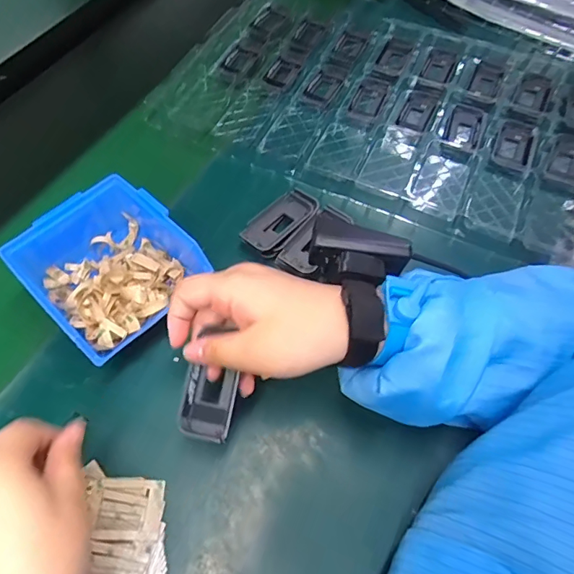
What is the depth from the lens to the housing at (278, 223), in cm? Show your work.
Opposite edges: (252, 249), (306, 194)
Actual size across the line of sight ≈ 7.7 cm
Apparent size = √((306 - 252)² + (249 - 194)²) = 77 px
Focal length ≈ 460 px
Depth = focal length × actual size / apparent size = 460 × 7.7 / 77 = 46.0 cm
